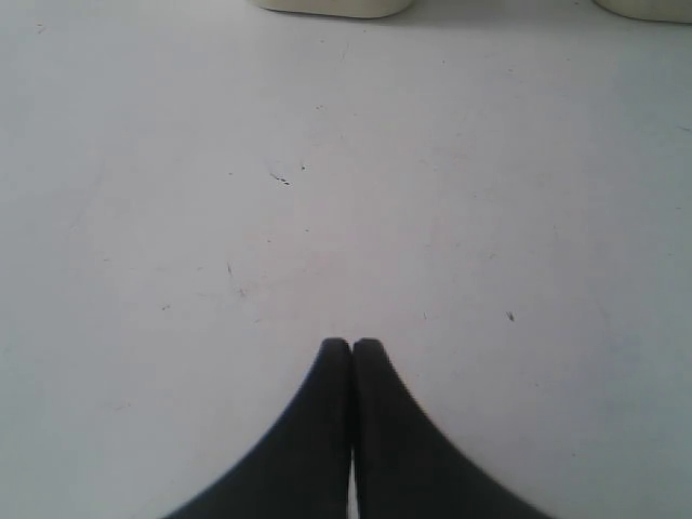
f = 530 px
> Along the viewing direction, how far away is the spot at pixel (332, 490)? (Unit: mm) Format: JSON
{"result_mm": 65}
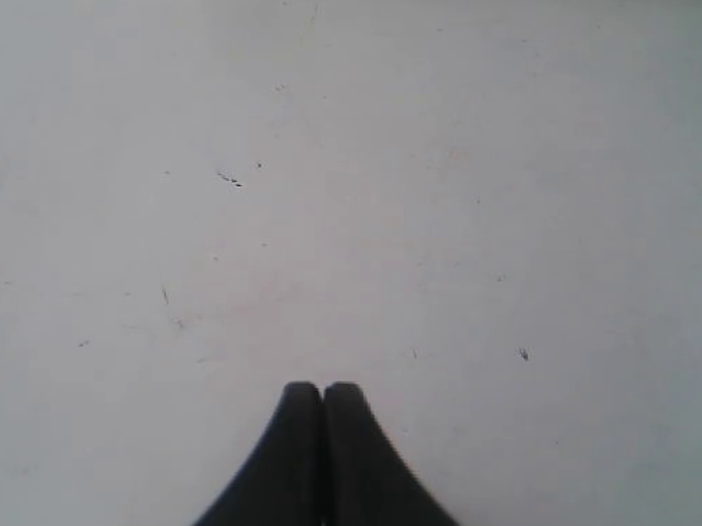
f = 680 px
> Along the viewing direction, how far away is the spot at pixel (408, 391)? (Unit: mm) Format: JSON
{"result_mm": 244}
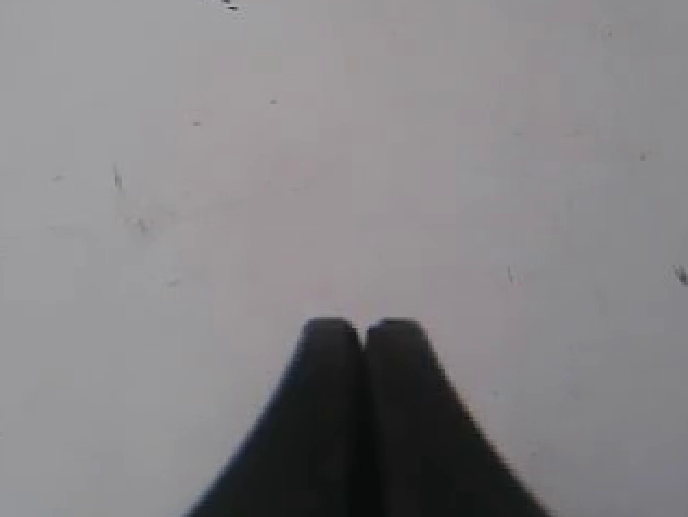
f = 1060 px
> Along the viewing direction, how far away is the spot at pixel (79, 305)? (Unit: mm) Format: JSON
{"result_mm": 249}
